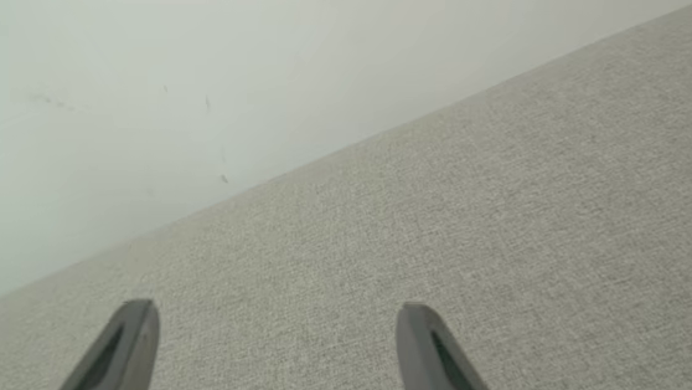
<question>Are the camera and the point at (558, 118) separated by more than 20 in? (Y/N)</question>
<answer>N</answer>
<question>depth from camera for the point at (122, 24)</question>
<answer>roughly 23.6 in</answer>
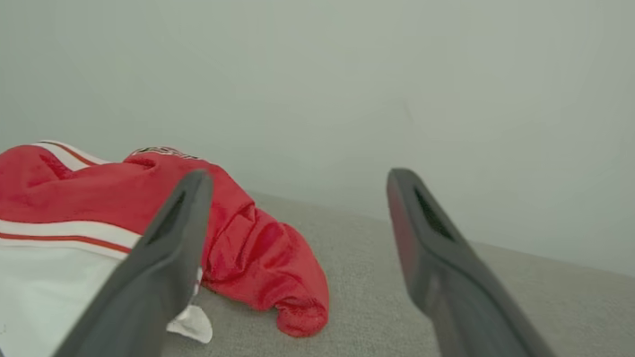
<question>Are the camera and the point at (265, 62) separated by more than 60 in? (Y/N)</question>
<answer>N</answer>
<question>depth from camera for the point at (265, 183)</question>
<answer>roughly 28.4 in</answer>
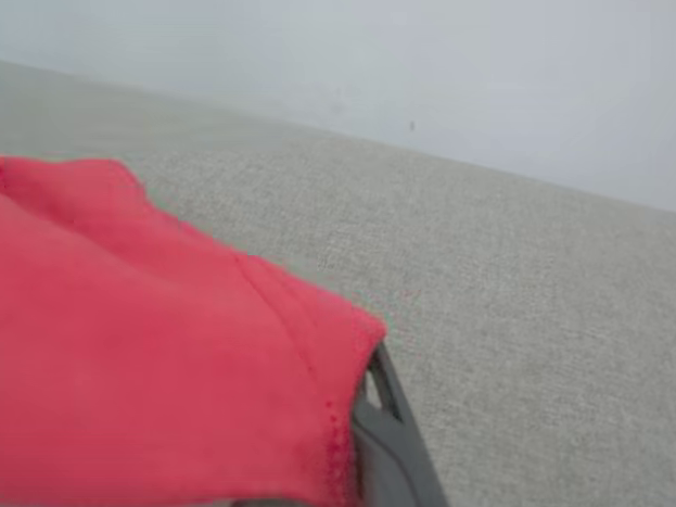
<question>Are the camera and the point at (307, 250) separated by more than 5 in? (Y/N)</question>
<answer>Y</answer>
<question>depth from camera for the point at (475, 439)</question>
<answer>roughly 6.9 in</answer>
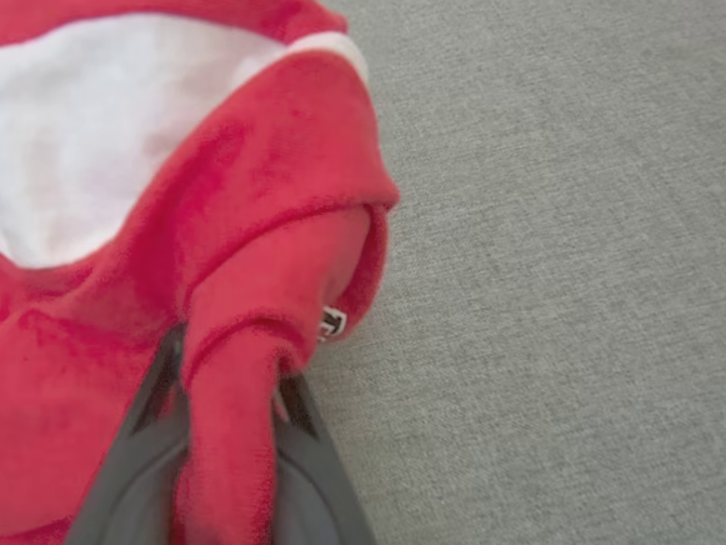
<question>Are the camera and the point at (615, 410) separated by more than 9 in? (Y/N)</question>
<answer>N</answer>
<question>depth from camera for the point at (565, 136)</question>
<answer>roughly 8.4 in</answer>
